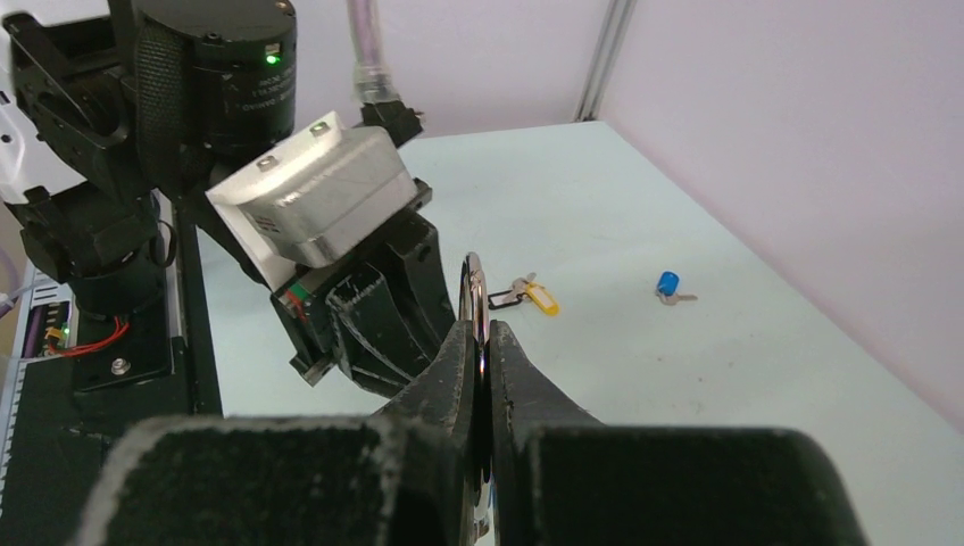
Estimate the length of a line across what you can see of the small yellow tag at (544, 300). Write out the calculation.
Real size ≈ 5.0 cm
Edges: (528, 283), (557, 313)
Size in the image = √((557 − 528)² + (313 − 283)²) = 42 px
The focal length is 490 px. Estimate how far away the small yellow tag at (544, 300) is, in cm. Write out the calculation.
Distance = focal length × real size ÷ size in the image = 490 × 5.0 ÷ 42 = 58.3 cm
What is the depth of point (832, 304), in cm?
63.1
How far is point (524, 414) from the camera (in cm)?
7.9
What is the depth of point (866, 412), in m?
0.532
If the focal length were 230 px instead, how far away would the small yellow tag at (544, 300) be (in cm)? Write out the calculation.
Distance = focal length × real size ÷ size in the image = 230 × 5.0 ÷ 42 = 27.4 cm
